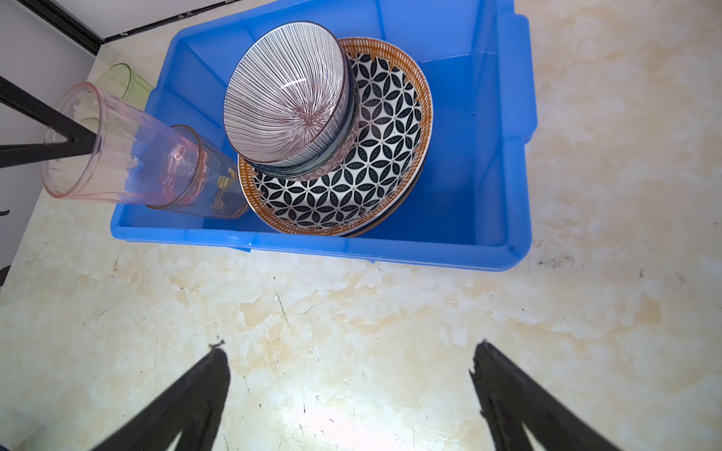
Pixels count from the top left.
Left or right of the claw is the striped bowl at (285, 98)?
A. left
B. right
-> A. left
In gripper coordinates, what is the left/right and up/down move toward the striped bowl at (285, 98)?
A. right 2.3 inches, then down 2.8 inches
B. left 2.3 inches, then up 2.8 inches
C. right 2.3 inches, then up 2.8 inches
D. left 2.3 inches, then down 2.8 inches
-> B. left 2.3 inches, then up 2.8 inches
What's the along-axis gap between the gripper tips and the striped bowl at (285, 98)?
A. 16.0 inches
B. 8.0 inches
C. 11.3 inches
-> B. 8.0 inches
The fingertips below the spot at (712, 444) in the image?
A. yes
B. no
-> B. no
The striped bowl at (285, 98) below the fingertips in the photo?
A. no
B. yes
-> A. no
